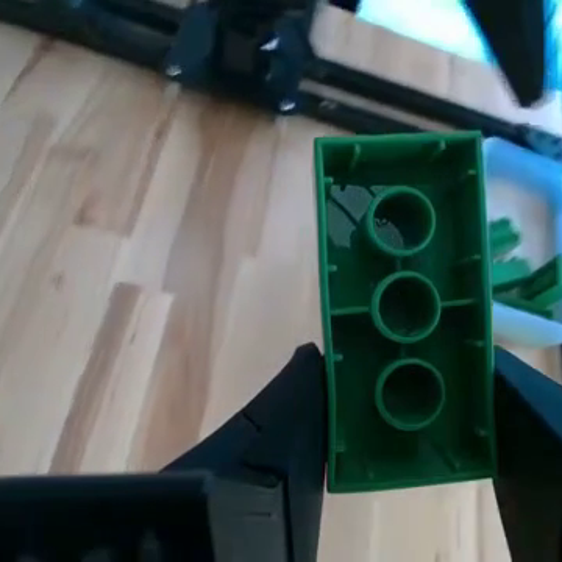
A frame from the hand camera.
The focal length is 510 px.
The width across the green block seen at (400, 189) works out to 3.3cm.
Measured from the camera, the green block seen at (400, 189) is 9.6cm away.
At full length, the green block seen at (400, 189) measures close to 6.8cm.
